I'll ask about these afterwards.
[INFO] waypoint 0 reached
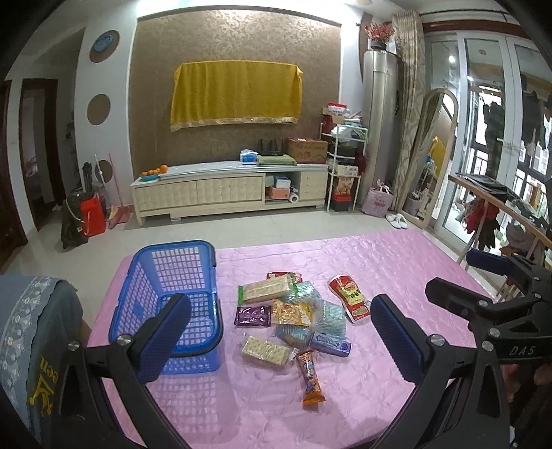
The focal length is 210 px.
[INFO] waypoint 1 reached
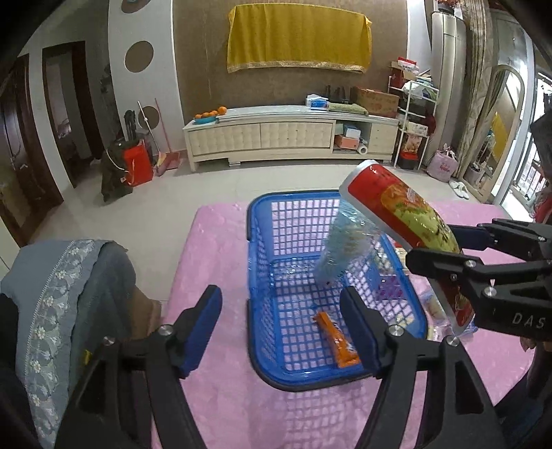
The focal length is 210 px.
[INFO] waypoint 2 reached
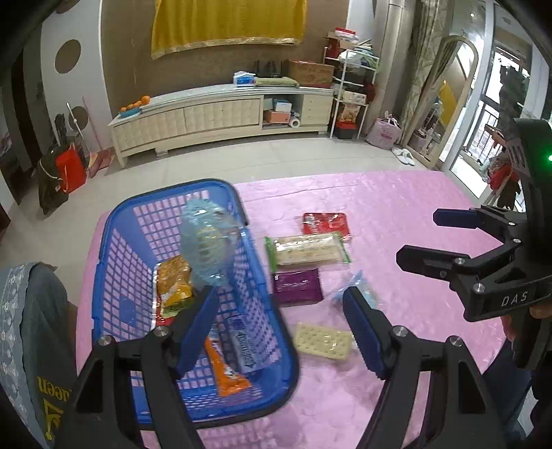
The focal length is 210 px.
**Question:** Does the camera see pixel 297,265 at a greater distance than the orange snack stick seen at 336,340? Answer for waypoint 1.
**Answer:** Yes

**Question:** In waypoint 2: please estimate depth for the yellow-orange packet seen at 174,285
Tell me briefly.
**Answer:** Maybe 26.9 centimeters.

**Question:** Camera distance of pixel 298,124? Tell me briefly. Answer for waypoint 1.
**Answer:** 136.0 centimeters.

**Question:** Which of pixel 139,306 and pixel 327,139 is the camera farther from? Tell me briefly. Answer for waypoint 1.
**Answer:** Pixel 327,139, I'd say.

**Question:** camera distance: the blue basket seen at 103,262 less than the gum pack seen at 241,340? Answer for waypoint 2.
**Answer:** Yes

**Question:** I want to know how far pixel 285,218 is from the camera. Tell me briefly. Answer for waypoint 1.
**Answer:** 33.6 centimeters from the camera.

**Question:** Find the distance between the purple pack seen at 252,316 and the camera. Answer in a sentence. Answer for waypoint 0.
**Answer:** I'd estimate 40.4 centimeters.

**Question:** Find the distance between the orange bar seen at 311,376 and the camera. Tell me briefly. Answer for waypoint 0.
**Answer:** Estimated at 27.1 centimeters.

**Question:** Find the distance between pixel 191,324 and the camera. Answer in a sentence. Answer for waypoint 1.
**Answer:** The depth is 7.9 centimeters.

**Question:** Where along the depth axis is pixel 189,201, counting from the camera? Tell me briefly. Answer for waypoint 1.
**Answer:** 125.5 centimeters, roughly.

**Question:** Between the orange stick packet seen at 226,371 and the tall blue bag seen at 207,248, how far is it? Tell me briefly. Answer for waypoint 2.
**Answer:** Estimated: 13.5 centimeters.

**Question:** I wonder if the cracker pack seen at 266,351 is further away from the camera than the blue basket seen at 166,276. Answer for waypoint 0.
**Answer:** No

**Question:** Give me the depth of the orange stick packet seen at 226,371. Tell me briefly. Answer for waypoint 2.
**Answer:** 18.6 centimeters.

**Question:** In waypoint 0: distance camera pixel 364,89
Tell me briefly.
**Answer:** Depth: 159.5 centimeters.

